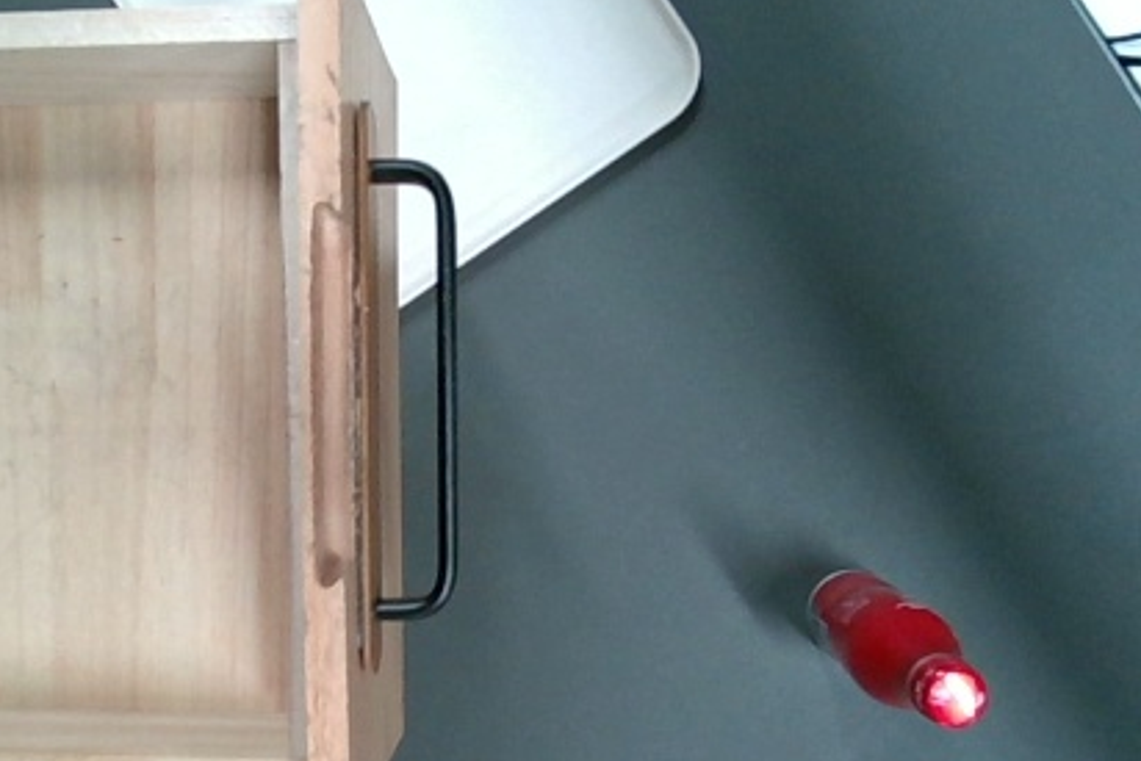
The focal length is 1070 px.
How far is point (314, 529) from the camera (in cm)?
36.2
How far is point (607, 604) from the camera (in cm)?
65.0
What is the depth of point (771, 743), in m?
0.645
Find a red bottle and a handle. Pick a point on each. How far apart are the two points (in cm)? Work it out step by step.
Red bottle: at (890, 640), depth ~ 50.1 cm
Handle: at (386, 170), depth ~ 38.6 cm
Gap in the image plane ~ 29.6 cm
Depth gap = 50.1 - 38.6 = 11.5 cm
Straight-line distance = sqrt(gap in the image plane**2 + depth gap**2) = sqrt(29.6**2 + 11.5**2) = 31.8 cm
